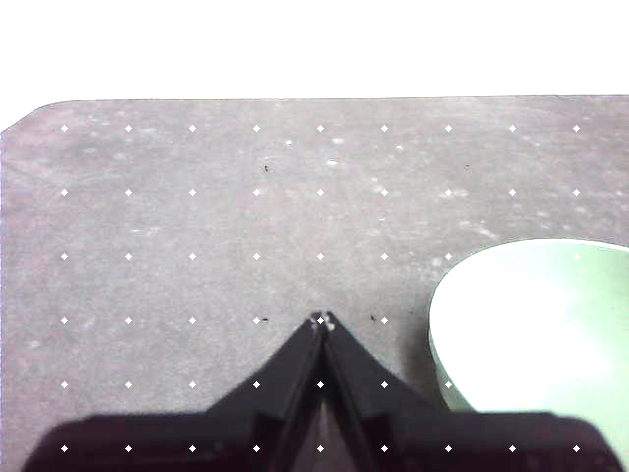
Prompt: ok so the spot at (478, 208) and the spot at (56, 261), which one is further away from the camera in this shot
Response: The spot at (478, 208) is further.

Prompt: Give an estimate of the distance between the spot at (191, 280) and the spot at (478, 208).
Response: About 283 millimetres, straight-line.

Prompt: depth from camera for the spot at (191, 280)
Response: Around 339 millimetres.

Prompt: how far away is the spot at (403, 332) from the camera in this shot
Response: Approximately 298 millimetres.

